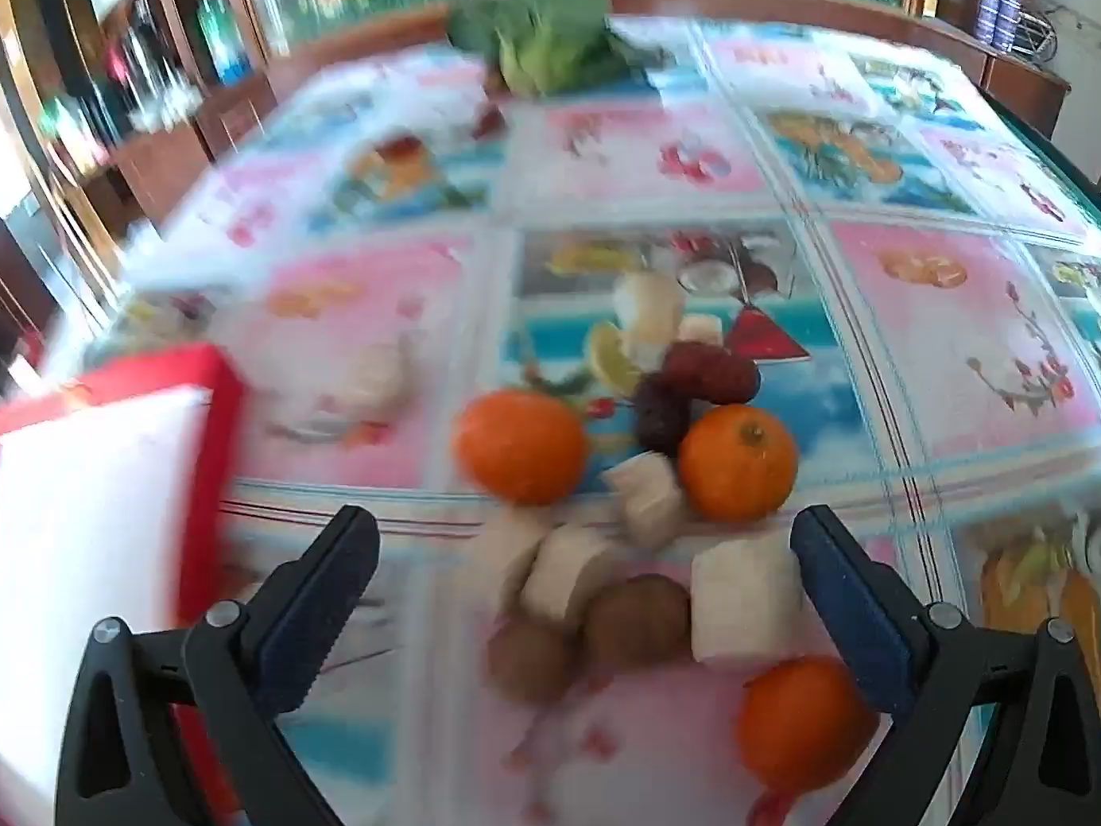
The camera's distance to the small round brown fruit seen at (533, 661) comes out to 9.4 centimetres.
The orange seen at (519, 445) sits 11.9 centimetres from the camera.
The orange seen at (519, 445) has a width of 3.5 centimetres.
